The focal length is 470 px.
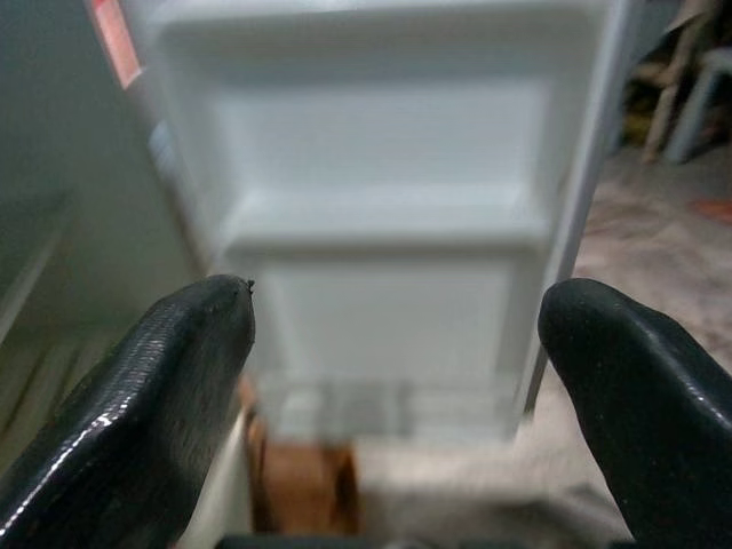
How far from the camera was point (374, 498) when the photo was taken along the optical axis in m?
0.853

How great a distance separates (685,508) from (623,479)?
0.013 meters

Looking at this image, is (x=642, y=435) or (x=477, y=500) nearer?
(x=642, y=435)

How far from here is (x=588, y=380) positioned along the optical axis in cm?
8.6

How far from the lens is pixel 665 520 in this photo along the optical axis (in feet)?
0.219

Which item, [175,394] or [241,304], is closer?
[175,394]

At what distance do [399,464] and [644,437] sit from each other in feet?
2.896

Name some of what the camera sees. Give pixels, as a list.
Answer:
- door shelves (376, 217)

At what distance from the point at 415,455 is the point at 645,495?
0.885m

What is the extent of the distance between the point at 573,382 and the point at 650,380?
23 millimetres

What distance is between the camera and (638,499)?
0.072 meters

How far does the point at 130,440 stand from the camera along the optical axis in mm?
58

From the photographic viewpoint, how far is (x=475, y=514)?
0.833m

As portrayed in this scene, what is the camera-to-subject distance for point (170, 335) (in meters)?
0.068

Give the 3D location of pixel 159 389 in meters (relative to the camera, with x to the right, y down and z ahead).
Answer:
(-0.029, 0.016, 0.064)

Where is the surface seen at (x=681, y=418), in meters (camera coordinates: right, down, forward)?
(0.042, 0.020, 0.063)

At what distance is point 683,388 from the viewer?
0.063m

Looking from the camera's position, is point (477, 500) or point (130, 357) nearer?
point (130, 357)
